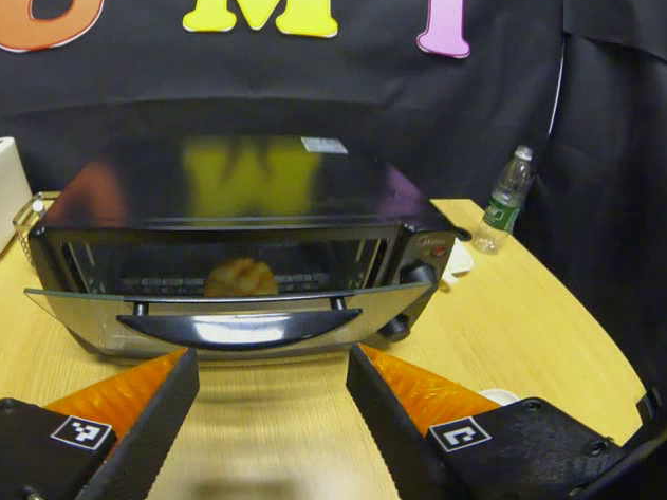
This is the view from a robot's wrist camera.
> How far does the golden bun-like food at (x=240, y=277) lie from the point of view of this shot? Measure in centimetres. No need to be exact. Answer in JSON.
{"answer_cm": 30}
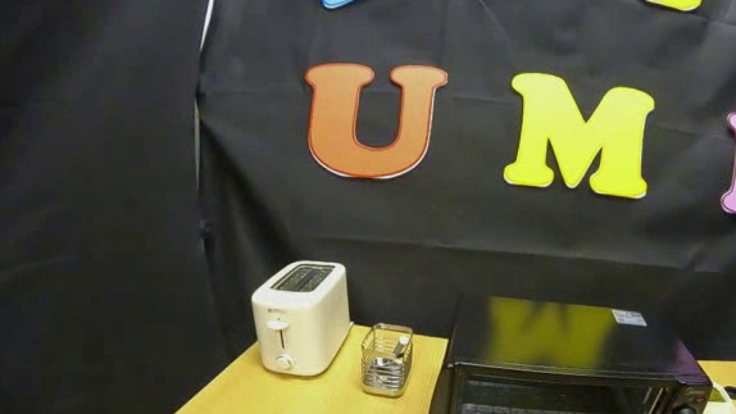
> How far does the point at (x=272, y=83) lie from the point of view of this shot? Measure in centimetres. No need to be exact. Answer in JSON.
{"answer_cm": 87}
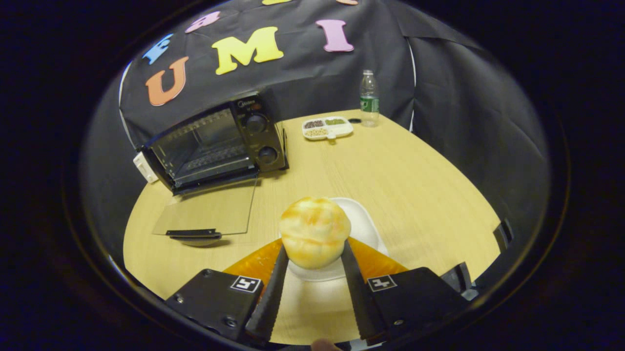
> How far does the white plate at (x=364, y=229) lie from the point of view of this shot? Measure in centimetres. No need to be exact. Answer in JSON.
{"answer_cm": 22}
